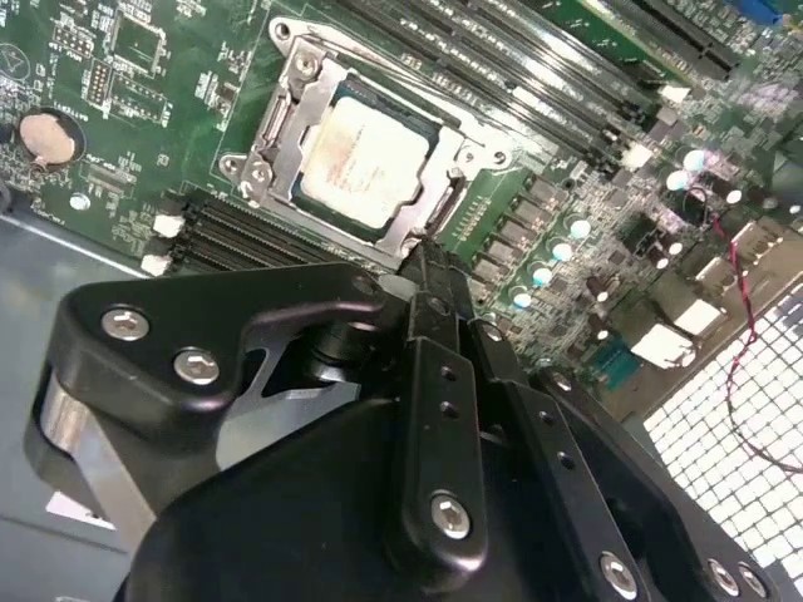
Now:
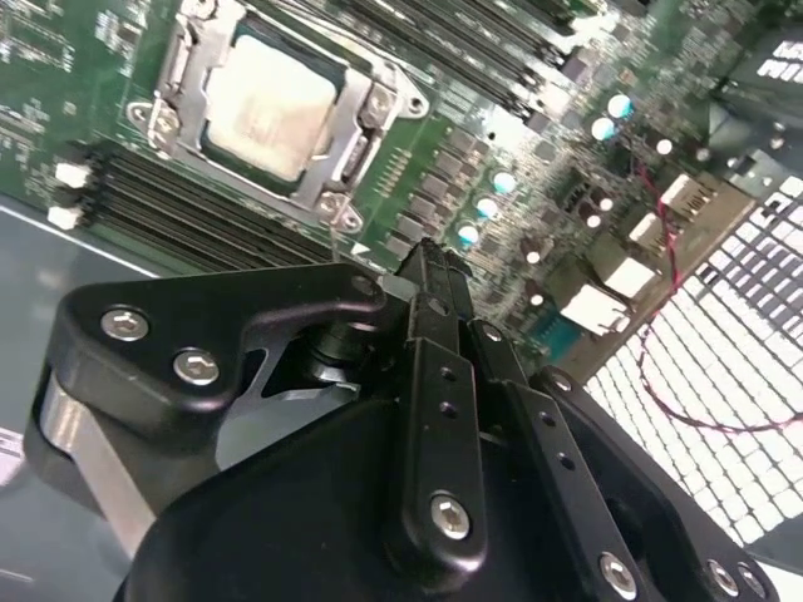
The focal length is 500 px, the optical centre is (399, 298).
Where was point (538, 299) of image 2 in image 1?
[604, 333]
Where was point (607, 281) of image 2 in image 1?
[677, 320]
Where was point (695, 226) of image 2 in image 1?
[760, 269]
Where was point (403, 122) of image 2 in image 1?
[486, 173]
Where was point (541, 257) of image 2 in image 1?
[608, 295]
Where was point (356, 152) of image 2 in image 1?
[442, 201]
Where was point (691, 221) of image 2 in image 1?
[755, 264]
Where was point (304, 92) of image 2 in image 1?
[398, 147]
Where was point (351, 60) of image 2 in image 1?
[444, 118]
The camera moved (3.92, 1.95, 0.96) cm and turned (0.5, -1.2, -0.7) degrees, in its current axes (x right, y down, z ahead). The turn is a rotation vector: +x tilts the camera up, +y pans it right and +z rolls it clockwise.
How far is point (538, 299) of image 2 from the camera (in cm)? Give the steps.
In image 1: (604, 333)
Lens distortion: small
Corrected for the turn = (604, 333) rotated by (-0.5, 1.2, 0.7) degrees = (616, 340)
Shift in x = 616 - 538 = 78 px
Pixels from centre = 616 - 399 = 217 px
Depth = (focal length * move right - pixels from centre * move ahead) / shift = (500 * 3.92 - 217 * 0.96) / 78 = (1960 - 208.32) / 78 = 1751.68 / 78 = 22.5 cm
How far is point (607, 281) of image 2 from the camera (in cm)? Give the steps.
In image 1: (677, 320)
Lens distortion: small
Corrected for the turn = (677, 320) rotated by (-0.5, 1.2, 0.7) degrees = (691, 328)
Shift in x = 691 - 607 = 84 px
Pixels from centre = 691 - 399 = 292 px
Depth = (focal length * move right - pixels from centre * move ahead) / shift = (500 * 3.92 - 292 * 0.96) / 84 = (1960 - 280.32) / 84 = 1679.68 / 84 = 20.0 cm
